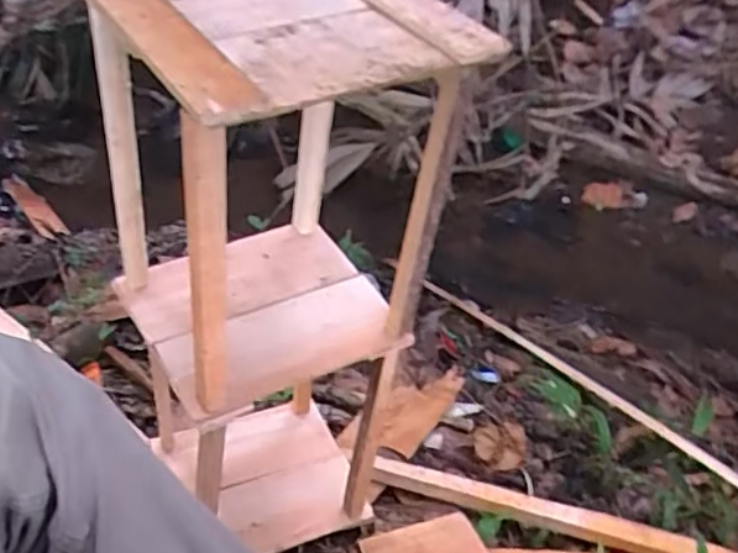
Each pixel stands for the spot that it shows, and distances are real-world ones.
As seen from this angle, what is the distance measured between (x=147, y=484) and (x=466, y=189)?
5.439ft

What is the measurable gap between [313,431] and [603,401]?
0.498m

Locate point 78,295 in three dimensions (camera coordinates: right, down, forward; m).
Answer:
(-0.506, 0.033, 1.265)

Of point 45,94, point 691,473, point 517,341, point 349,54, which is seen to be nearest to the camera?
point 349,54

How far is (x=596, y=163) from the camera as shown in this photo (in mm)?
2083

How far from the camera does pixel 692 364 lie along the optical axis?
1624 mm

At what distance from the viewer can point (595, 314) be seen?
1.625 m

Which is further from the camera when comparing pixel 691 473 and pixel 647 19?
pixel 647 19

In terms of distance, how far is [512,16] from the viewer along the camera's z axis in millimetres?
2218

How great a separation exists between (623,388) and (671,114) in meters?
1.054

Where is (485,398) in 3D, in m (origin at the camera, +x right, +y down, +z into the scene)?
(0.185, 0.197, 1.217)

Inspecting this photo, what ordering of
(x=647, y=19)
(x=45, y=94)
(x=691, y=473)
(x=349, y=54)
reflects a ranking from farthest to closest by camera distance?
(x=647, y=19) → (x=45, y=94) → (x=691, y=473) → (x=349, y=54)

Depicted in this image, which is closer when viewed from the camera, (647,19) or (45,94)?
(45,94)

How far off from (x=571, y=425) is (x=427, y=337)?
0.894 ft

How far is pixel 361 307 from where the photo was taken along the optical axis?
78.5 cm

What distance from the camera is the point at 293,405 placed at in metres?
1.081

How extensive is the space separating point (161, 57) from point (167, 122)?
5.266 feet

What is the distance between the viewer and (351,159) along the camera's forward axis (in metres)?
1.956

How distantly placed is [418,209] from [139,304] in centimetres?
31.1

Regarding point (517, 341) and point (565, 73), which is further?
point (565, 73)

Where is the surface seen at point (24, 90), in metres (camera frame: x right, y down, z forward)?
(-1.047, -0.565, 2.222)

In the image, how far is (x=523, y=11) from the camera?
2.204 metres

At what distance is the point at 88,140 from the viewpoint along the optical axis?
1.993 metres
